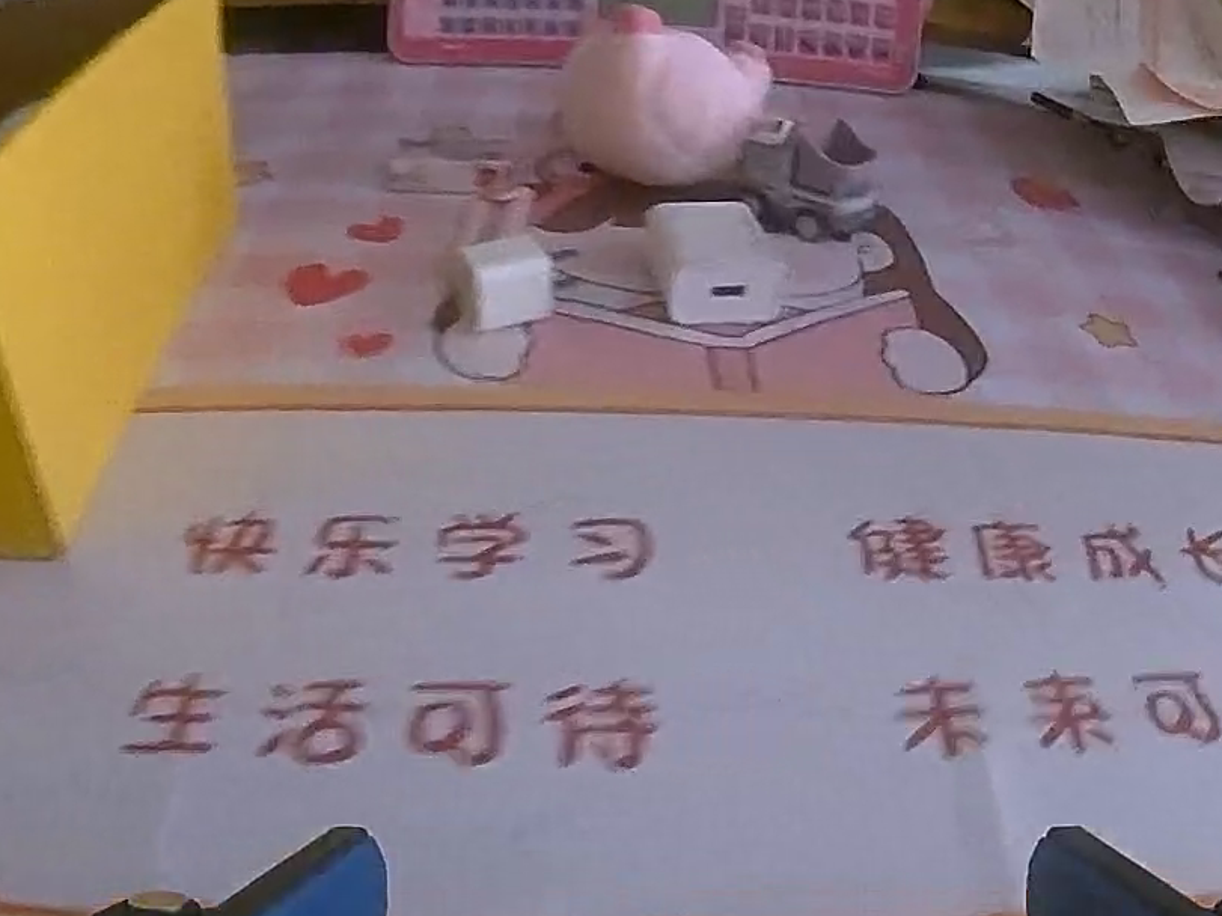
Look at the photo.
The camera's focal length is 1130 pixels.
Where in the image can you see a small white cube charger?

column 505, row 280

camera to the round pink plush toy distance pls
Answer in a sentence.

Along the camera's viewing axis, the round pink plush toy is 0.438 m out.

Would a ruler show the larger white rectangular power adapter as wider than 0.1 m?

No

